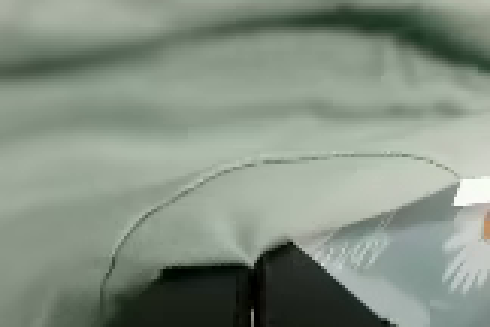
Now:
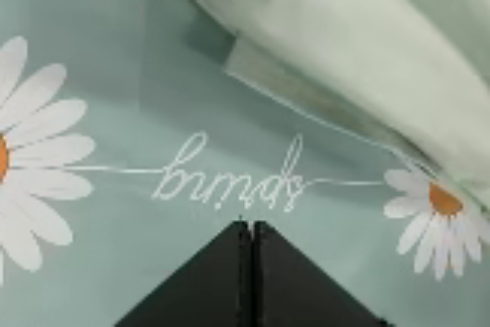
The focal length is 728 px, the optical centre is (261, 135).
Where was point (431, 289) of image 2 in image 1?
[457, 297]
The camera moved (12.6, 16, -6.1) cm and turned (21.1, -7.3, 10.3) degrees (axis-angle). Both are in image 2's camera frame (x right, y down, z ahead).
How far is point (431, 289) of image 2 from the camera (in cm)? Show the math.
Same point in image 1: (457, 297)
Lens distortion: small
With the camera's turn undone = (457, 297) rotated by (-21.1, 7.3, -10.3) degrees = (663, 577)
Disparity in y = 577 - 289 = 288 px
Pixels from centre = 577 - 135 = 442 px
Depth = (focal length · move down - pixels from centre · move ahead) / disparity = (728 · 16 - 442 · (-6.1)) / 288 = (11648 - (-2696.2)) / 288 = 14344.2 / 288 = 49.8 cm
